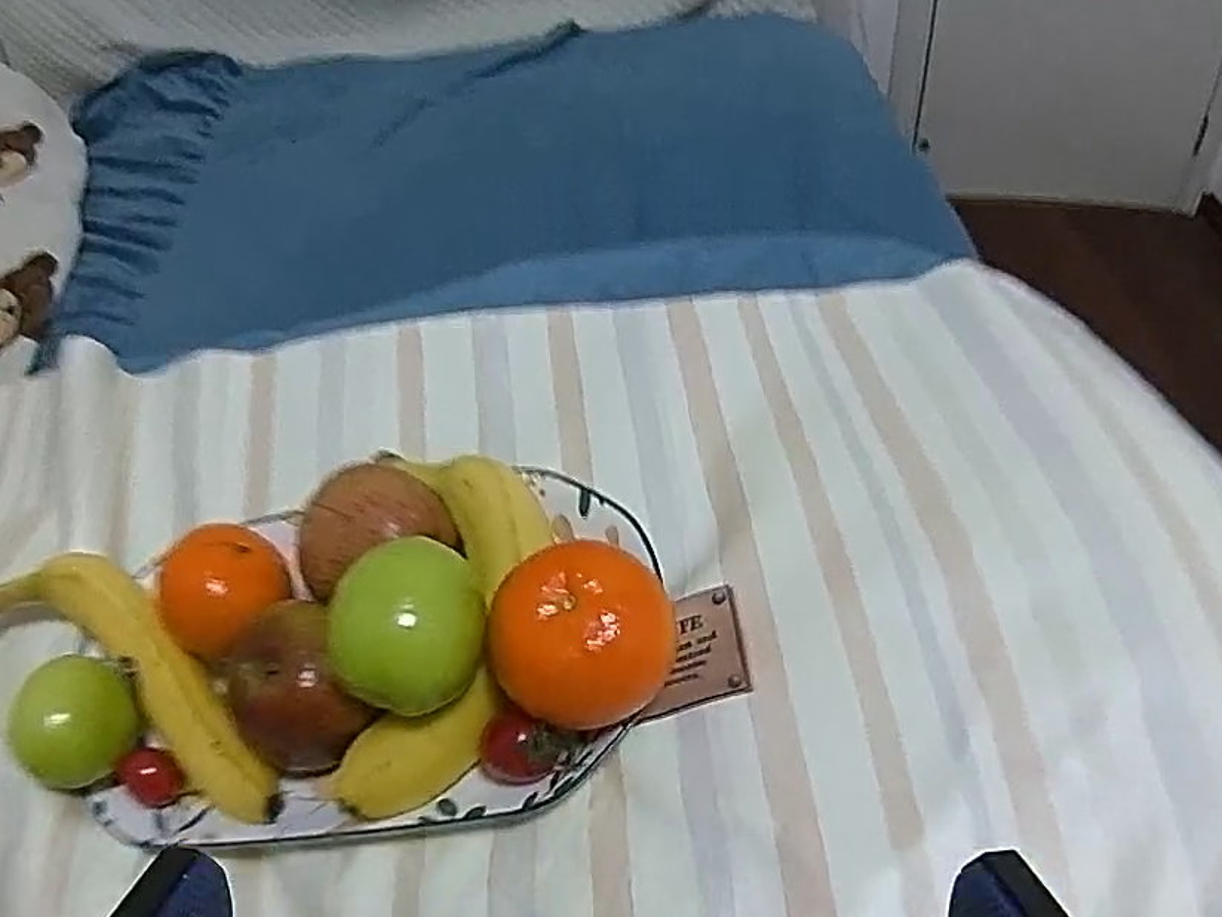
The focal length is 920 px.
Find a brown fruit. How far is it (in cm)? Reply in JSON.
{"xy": [367, 506], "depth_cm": 34.1}
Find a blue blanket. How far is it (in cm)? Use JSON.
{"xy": [251, 205], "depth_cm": 111.6}
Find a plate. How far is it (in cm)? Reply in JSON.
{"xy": [580, 512], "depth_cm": 37.6}
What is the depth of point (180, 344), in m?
0.975
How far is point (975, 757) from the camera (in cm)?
29.0
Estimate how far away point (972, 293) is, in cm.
43.6
